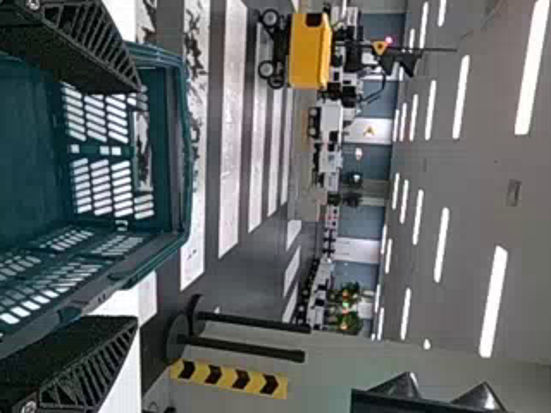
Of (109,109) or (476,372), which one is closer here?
(109,109)

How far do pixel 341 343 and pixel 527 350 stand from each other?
5.337 ft

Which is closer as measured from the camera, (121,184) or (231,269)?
(121,184)

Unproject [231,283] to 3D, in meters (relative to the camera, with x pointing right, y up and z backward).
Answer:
(-0.436, -0.763, -3.727)

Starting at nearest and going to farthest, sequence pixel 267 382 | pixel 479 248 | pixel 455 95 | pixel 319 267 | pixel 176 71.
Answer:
pixel 176 71
pixel 267 382
pixel 479 248
pixel 455 95
pixel 319 267

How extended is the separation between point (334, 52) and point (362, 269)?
27.325 feet

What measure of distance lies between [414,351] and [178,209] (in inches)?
115.05

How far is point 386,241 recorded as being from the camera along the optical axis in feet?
41.231

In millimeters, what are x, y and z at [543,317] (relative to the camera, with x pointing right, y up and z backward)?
(2139, -890, -2930)

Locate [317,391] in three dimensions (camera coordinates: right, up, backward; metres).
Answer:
(0.265, -1.166, -2.341)

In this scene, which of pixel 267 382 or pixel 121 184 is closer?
pixel 121 184

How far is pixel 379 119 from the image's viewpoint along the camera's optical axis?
522.34 inches

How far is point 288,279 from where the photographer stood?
7401 mm

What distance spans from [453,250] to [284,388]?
159.21 inches

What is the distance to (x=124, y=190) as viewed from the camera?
43.3 centimetres

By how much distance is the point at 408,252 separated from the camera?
29.200 feet

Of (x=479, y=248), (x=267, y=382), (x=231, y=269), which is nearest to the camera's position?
(x=267, y=382)

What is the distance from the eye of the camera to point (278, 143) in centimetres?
521.7

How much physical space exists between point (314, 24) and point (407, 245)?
22.007 feet

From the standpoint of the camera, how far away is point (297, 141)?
22.144 feet

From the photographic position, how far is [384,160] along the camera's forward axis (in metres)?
13.340

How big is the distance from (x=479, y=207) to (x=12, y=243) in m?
5.017

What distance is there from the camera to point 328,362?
265.0 cm
